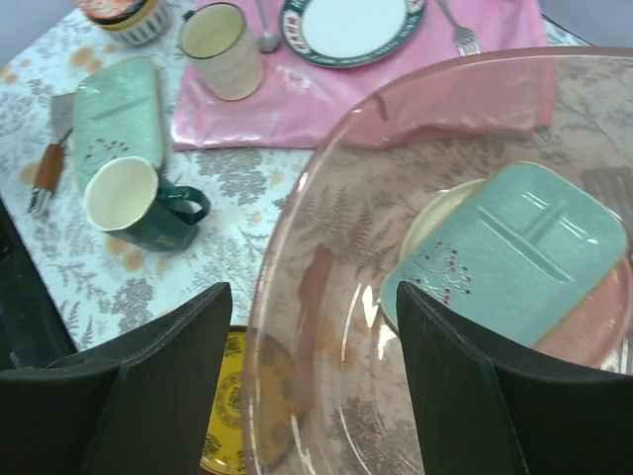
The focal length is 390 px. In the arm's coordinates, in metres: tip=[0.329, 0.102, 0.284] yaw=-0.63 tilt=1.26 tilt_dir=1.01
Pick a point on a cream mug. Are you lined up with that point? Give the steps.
Cream mug: pixel (229, 51)
Spot straight below the gripper: (369, 356)
Error right in the image ≈ -0.141 m
Error up in the image ≈ 0.341 m
Image right, in the arm's axes = (cos(yaw), sin(yaw)) = (cos(-0.63), sin(-0.63)) = (0.808, -0.589)
Image up, in the arm's axes = (-sin(yaw), cos(yaw)) = (0.589, 0.808)
Move = error right × image right + error up × image up = -0.141 × (0.808, -0.589) + 0.341 × (0.589, 0.808) = (0.087, 0.359) m
Goal = tip + move = (0.329, 0.102) + (0.087, 0.359) = (0.416, 0.461) m
Length of the move = √(0.087² + 0.359²) = 0.369 m
Lined up (within 0.02 m)? 0.369 ≥ 0.02, so no
